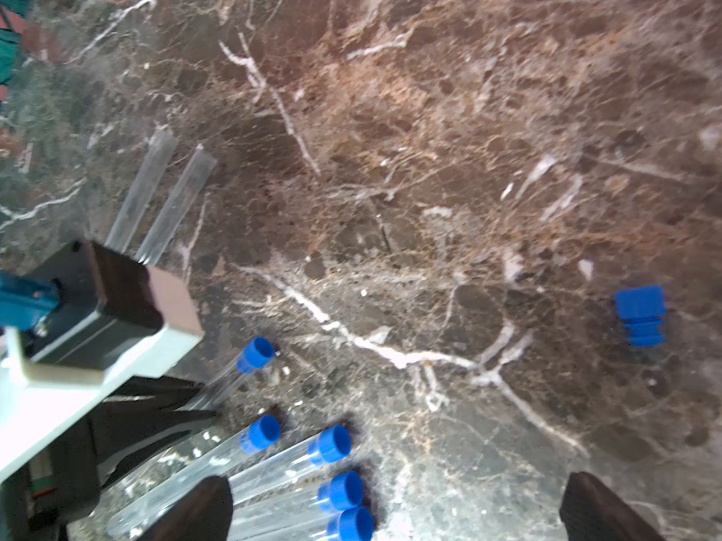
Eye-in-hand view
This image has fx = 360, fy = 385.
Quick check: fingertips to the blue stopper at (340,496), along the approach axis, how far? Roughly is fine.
Roughly 0.05m
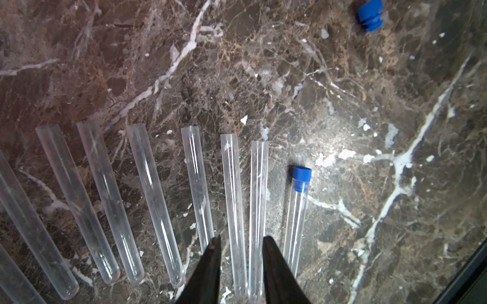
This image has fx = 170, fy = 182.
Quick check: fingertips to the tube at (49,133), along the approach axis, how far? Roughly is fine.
Roughly 0.08m
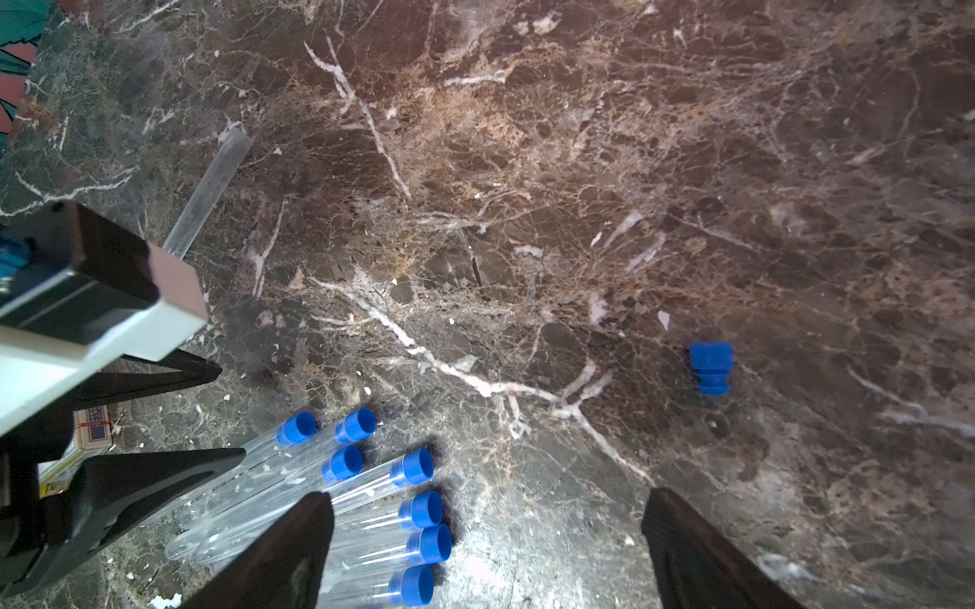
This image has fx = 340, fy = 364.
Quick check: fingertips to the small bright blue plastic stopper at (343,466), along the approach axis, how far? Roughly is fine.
Roughly 0.07m
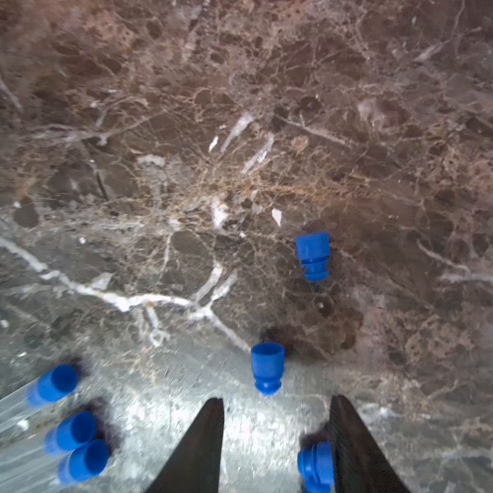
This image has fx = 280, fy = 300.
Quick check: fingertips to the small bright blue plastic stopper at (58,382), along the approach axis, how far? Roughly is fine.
Roughly 0.04m
